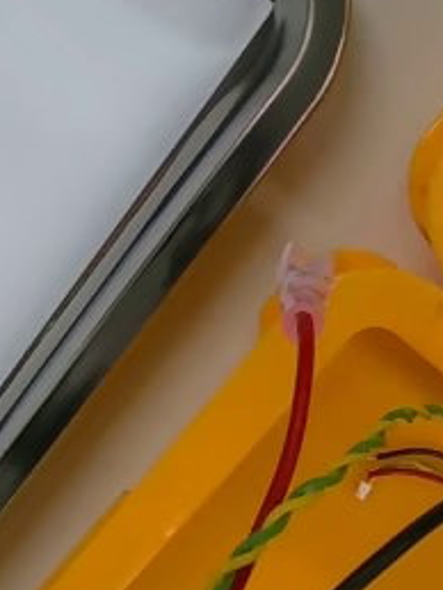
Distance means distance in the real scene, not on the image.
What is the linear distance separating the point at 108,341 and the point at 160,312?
34 mm

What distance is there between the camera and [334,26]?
23.3 cm

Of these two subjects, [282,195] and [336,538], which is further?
[336,538]

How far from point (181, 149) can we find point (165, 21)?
0.04m

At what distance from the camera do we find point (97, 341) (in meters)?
0.25

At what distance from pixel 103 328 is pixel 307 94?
0.271 ft

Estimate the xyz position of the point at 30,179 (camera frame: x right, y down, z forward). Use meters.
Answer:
(-0.057, -0.034, 0.273)

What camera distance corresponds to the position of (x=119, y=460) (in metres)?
0.29

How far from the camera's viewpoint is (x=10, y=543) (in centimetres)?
30.3

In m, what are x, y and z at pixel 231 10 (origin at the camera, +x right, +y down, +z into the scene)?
(0.003, -0.079, 0.261)

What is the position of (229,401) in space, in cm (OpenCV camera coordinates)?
(0.2, 2.6, 22.0)

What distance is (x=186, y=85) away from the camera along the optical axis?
266 millimetres

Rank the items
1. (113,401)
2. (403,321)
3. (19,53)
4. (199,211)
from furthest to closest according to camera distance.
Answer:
1. (113,401)
2. (19,53)
3. (199,211)
4. (403,321)

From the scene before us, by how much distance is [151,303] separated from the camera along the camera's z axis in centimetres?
25.1

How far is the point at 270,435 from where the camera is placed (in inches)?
11.39

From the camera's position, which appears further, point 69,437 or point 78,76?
point 69,437

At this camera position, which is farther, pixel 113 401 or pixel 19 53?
pixel 113 401

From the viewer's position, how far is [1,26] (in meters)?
0.26

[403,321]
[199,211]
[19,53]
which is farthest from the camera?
[19,53]

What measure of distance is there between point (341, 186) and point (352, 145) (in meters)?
0.01

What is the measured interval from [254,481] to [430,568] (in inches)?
2.65

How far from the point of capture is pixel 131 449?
294 mm

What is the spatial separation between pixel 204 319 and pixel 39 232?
0.06 metres
